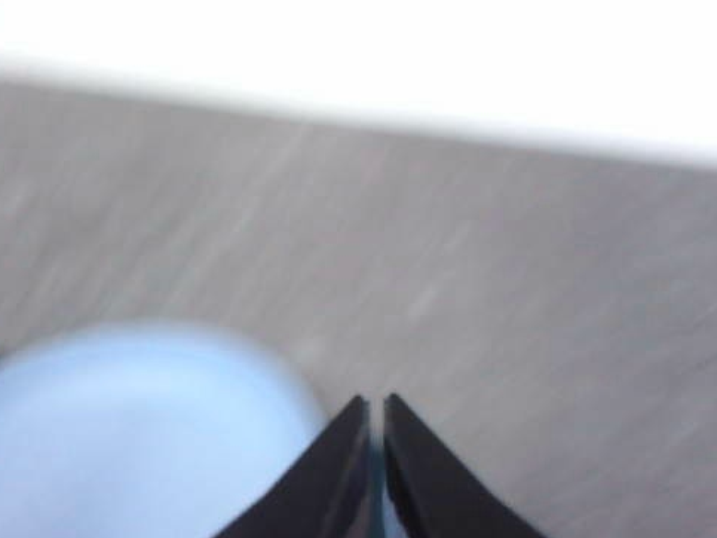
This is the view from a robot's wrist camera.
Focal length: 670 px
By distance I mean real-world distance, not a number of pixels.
distance between the spot at pixel (54, 299) and the spot at pixel (125, 272): 5.1 cm
camera depth of the spot at pixel (321, 20): 64.1 cm
more remote of the spot at pixel (616, 245) and the spot at pixel (235, 326): The spot at pixel (616, 245)
the spot at pixel (54, 299) distance from viewpoint: 46.7 cm
the spot at pixel (156, 534) / the spot at pixel (422, 214) distance: 35.0 cm
estimated depth of the spot at pixel (422, 214): 58.4 cm
camera depth of the spot at pixel (156, 534): 31.7 cm
depth to the spot at pixel (125, 272): 49.7 cm
